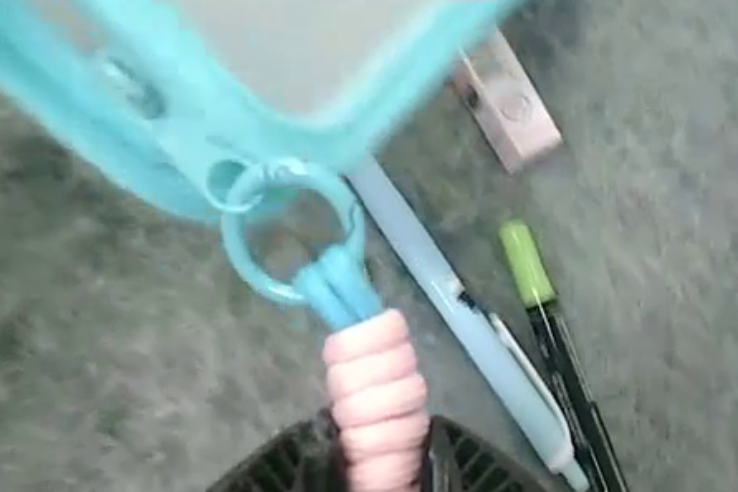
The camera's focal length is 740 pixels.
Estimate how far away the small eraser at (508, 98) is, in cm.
23.5
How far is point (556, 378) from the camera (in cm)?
23.5
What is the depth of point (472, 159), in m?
0.243
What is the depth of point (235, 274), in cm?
22.3
